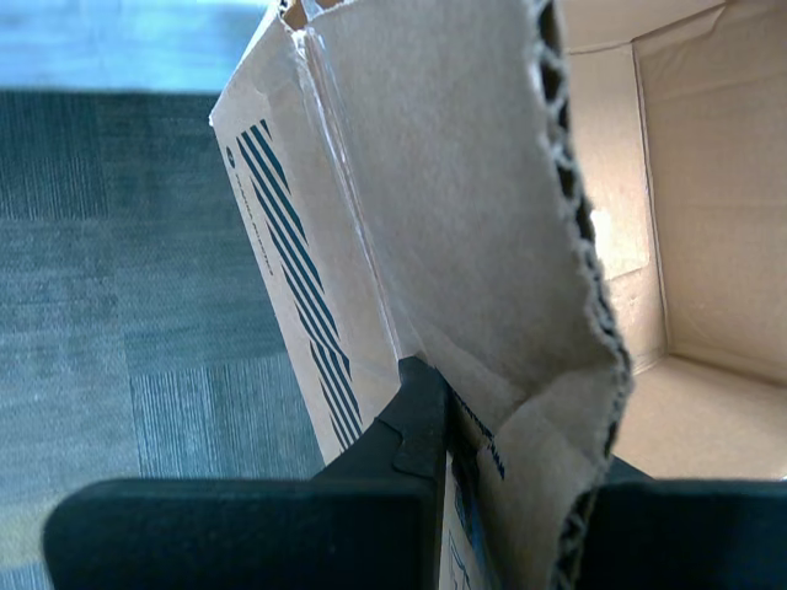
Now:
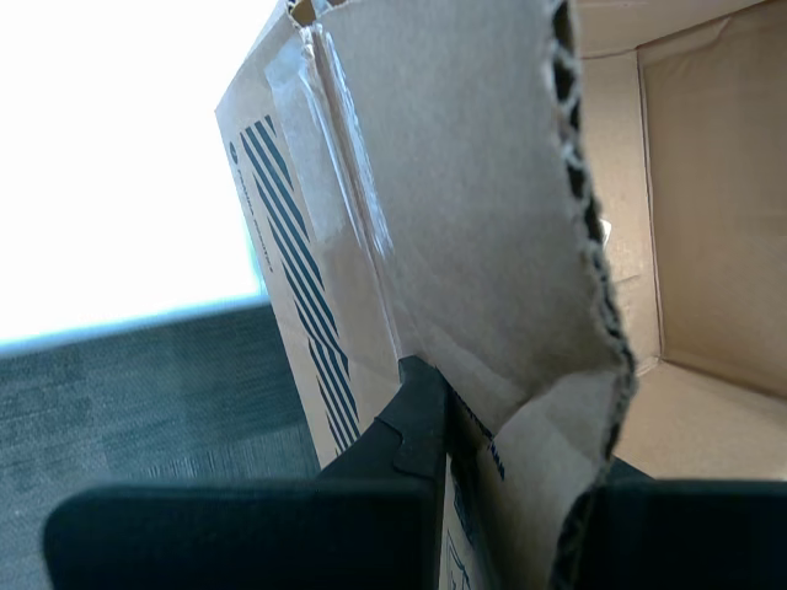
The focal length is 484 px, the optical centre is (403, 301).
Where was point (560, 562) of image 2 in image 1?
on the gripper
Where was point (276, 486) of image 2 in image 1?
on the gripper
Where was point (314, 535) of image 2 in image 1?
on the gripper
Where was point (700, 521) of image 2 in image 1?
on the gripper
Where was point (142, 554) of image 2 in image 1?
on the gripper
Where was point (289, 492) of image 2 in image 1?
on the gripper
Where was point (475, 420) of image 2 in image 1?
on the gripper
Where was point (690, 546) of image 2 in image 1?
on the gripper
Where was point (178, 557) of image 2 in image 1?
on the gripper
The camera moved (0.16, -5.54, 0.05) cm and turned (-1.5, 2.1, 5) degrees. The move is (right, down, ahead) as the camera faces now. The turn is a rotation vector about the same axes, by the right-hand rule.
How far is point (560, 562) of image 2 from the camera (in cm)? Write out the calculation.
In image 1: it moves with the camera, so can't triangulate
Depth ~ 5.1 cm
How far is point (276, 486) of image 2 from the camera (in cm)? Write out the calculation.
In image 1: it moves with the camera, so can't triangulate
Depth ~ 3.3 cm
